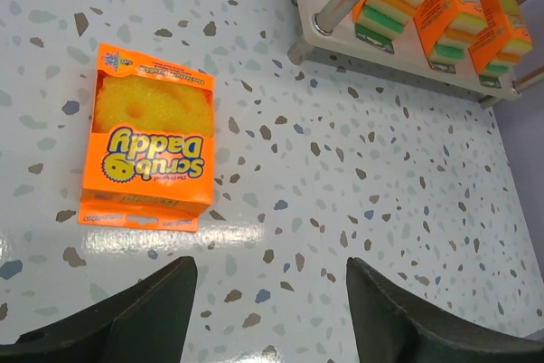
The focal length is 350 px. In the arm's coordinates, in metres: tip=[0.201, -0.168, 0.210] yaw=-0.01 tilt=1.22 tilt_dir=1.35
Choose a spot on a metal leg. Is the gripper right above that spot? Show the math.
Metal leg: at (332, 14)
Where the gripper would land: (165, 295)
Gap right in the picture ≈ 0.129 m
Gap up in the picture ≈ 0.305 m
Picture right, in the arm's axes = (cos(yaw), sin(yaw)) = (cos(-0.01), sin(-0.01)) = (1.000, -0.010)
Picture up, in the arm's axes = (-sin(yaw), cos(yaw)) = (0.010, 1.000)
Move = gap right * picture right + gap up * picture up = 0.129 * (1.000, -0.010) + 0.305 * (0.010, 1.000) = (0.132, 0.304) m
Target = tip + move = (0.201, -0.168) + (0.132, 0.304) = (0.333, 0.136) m
Length of the move = sqrt(0.132^2 + 0.304^2) = 0.331 m
Lined up (within 0.02 m)? 0.331 >= 0.02, so no
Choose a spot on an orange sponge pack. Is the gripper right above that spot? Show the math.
Orange sponge pack: at (148, 176)
Where the gripper would land: (165, 295)
Gap right in the picture ≈ -0.033 m
Gap up in the picture ≈ 0.093 m
Picture right, in the arm's axes = (cos(yaw), sin(yaw)) = (cos(-0.01), sin(-0.01)) = (1.000, -0.010)
Picture up, in the arm's axes = (-sin(yaw), cos(yaw)) = (0.010, 1.000)
Move = gap right * picture right + gap up * picture up = -0.033 * (1.000, -0.010) + 0.093 * (0.010, 1.000) = (-0.032, 0.093) m
Target = tip + move = (0.201, -0.168) + (-0.032, 0.093) = (0.169, -0.075) m
Length of the move = sqrt((-0.032)^2 + 0.093^2) = 0.098 m
Lined up (within 0.02 m)? 0.098 >= 0.02, so no
